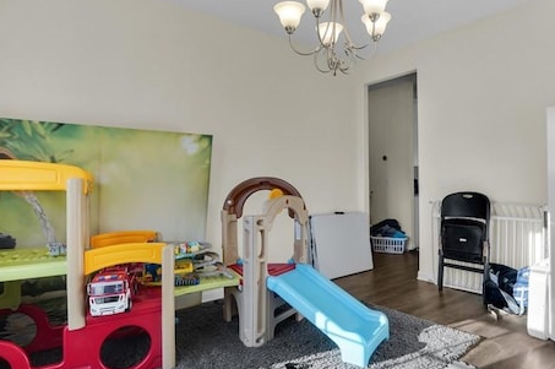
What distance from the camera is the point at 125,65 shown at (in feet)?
10.5

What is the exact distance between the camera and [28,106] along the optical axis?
2853 millimetres

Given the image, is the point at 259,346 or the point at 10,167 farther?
the point at 259,346

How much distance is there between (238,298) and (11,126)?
6.47 ft

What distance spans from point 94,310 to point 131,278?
35cm

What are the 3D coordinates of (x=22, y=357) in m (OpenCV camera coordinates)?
(-1.34, 0.93, 2.08)

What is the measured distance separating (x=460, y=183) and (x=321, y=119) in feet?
5.98

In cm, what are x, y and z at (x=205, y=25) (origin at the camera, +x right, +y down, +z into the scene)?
(-69, -156, 359)

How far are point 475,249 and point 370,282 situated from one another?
4.04 feet

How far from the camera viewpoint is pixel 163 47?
3.38m

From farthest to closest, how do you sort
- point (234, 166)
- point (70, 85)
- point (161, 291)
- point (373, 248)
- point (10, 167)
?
1. point (373, 248)
2. point (234, 166)
3. point (70, 85)
4. point (161, 291)
5. point (10, 167)

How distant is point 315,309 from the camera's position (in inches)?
93.7

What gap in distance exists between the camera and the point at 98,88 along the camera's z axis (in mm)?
3102

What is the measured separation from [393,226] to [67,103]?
4.64 m

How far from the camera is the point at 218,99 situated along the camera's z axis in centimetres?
370

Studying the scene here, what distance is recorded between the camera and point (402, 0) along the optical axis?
10.2 feet

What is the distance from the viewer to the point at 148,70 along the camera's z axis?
3.32 metres

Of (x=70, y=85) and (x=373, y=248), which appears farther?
(x=373, y=248)

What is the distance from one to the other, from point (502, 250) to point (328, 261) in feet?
6.21

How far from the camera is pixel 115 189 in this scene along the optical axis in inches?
120

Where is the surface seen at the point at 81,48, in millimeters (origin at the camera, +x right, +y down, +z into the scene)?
(-1526, -1076, 3022)

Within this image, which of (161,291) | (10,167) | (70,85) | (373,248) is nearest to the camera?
(10,167)
